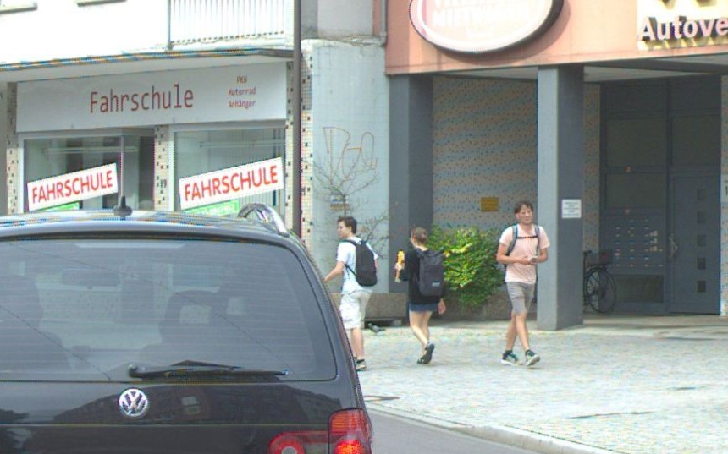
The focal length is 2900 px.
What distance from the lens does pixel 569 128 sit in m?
38.9

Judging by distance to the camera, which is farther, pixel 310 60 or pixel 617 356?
pixel 310 60

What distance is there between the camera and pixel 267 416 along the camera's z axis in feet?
29.7

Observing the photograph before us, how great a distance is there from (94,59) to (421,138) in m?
6.70

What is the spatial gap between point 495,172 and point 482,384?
12009 mm

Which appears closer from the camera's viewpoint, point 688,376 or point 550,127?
point 688,376

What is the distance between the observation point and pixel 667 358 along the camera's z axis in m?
33.5

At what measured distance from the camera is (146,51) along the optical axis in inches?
1745

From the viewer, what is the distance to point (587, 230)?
3883 centimetres

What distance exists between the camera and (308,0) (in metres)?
41.2

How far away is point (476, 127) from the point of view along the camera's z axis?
42297 mm

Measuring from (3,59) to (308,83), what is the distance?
8.36 m

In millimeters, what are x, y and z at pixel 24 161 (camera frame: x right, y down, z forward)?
(-6080, -1151, 51822)

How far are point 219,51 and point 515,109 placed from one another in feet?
14.6

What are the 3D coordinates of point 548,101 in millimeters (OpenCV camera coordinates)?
(2748, -1844, 43161)

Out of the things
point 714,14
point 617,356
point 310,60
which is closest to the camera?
point 617,356

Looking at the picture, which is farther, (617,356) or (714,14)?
(714,14)

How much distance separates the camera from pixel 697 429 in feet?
78.4

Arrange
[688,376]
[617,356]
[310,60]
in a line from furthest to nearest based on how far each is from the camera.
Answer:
[310,60]
[617,356]
[688,376]

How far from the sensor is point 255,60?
40830 mm

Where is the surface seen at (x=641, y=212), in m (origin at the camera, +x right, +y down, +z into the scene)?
(4.14, -0.22, 43.39)

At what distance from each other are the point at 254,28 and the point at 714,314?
7.86 metres

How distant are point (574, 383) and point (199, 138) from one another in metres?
13.8
